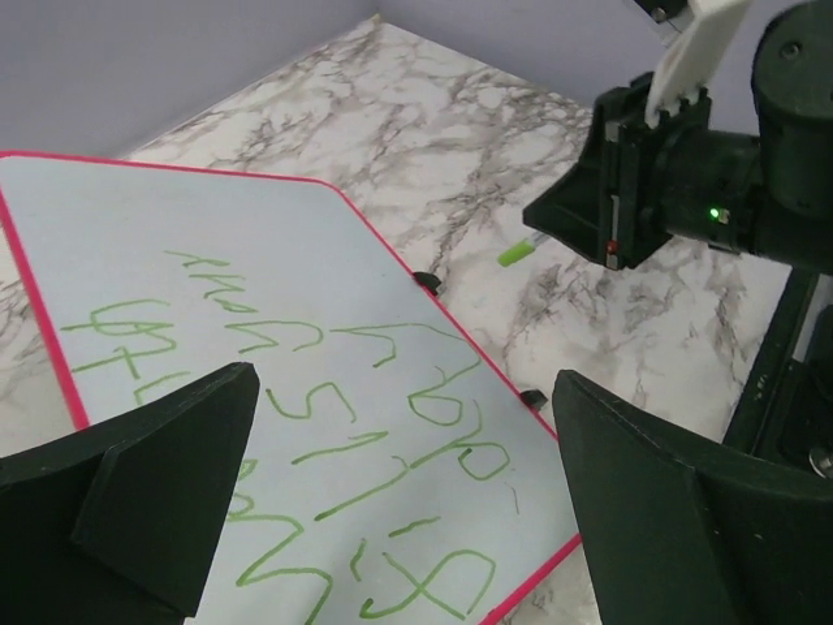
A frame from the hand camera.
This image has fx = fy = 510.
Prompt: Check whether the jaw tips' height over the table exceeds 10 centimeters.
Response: yes

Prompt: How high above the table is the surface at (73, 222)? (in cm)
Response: 15.9

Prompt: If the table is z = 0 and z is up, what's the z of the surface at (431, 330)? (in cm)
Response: 4.6

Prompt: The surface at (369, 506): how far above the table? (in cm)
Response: 11.8

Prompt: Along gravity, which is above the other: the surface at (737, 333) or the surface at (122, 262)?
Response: surface at (122, 262)

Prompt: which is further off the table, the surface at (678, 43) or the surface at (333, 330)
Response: surface at (678, 43)

